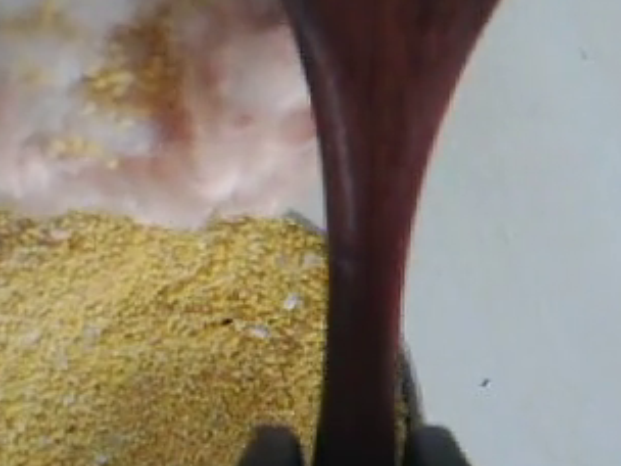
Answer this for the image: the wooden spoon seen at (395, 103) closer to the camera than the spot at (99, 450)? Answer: yes
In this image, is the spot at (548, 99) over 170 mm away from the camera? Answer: yes
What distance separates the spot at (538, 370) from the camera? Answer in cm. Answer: about 33.5 cm
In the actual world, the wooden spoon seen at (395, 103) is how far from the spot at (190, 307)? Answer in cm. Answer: about 14.3 cm
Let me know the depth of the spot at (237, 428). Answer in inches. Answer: about 9.6 in
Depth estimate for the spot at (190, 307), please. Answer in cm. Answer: about 23.3 cm
